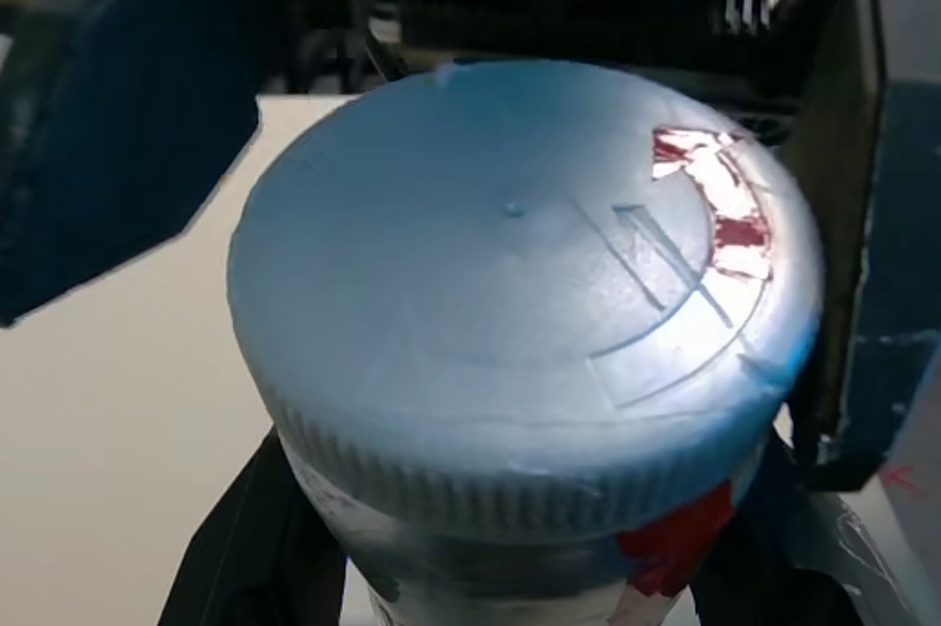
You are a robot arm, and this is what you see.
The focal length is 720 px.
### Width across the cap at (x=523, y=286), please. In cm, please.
5.4 centimetres

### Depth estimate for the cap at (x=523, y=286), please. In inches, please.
2.5 inches

